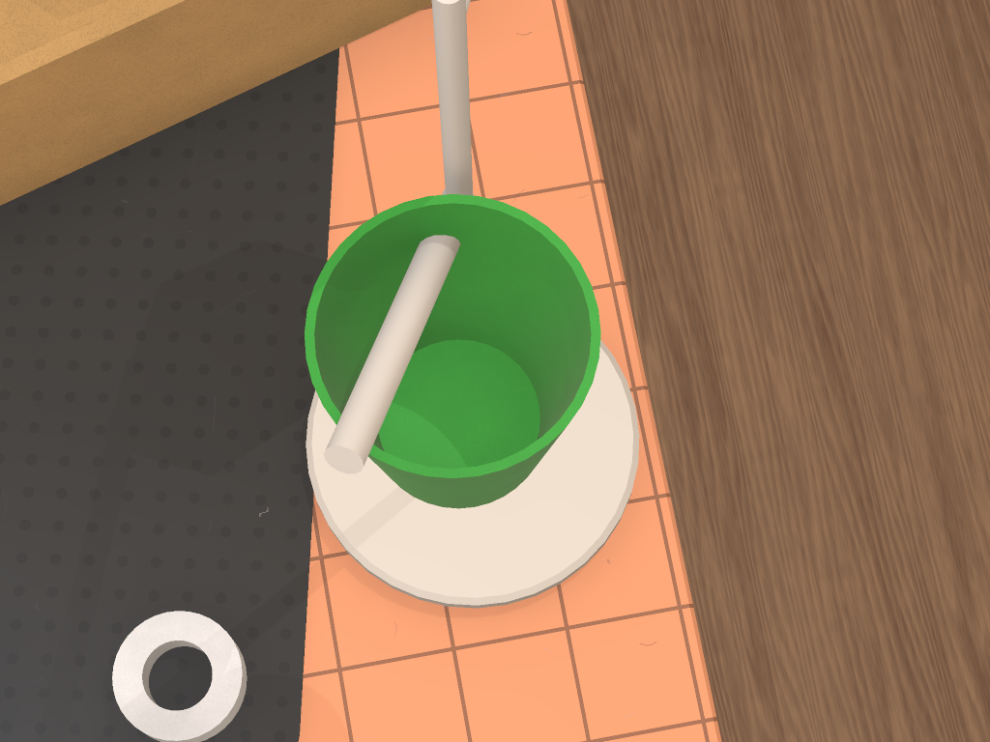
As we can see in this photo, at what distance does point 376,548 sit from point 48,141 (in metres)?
0.248

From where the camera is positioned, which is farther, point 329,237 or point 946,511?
point 946,511

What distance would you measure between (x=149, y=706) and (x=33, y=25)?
0.351m

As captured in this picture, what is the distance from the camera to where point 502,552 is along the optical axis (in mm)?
1007

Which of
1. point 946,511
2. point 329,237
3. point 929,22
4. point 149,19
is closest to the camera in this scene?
point 149,19

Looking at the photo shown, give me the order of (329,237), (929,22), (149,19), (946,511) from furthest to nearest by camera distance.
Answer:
(929,22) > (946,511) > (329,237) > (149,19)

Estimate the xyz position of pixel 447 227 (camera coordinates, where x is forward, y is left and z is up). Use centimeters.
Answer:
(68.1, 1.5, 4.5)

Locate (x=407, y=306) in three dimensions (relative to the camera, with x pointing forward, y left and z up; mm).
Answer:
(665, 27, 20)

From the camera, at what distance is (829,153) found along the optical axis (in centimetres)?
204.6

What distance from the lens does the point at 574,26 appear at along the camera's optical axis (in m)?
2.081

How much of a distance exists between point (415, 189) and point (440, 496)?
389mm

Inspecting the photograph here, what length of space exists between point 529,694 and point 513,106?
0.292 meters

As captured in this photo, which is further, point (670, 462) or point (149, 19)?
point (670, 462)

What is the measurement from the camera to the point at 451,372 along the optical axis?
758mm

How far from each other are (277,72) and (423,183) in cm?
9.2

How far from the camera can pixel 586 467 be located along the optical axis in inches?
40.07

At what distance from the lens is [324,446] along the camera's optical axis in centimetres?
102.1

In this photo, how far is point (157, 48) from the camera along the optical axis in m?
0.996

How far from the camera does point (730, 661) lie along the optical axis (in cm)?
191.9

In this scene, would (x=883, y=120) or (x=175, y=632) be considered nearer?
(x=175, y=632)

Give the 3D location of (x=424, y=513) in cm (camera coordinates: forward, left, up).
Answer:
(101.2, 3.3, -6.6)

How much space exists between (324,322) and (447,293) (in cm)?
6.9

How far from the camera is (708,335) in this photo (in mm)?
1999
